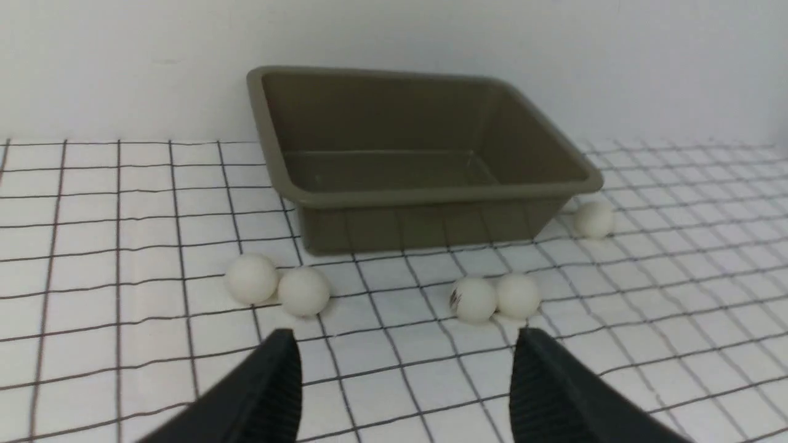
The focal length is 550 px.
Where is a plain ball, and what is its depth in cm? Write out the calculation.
Location: (250, 277)
Edge pixels: (233, 297), (270, 260)
Size in the image = √((270 - 233)² + (297 - 260)²) = 52 px
Real size ≈ 4.1 cm
Distance from the camera = focal length · real size / size in the image = 550 · 4.1 / 52 = 43.4 cm
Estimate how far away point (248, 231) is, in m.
0.512
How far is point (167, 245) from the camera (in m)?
0.479
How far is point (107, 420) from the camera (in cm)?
35.3
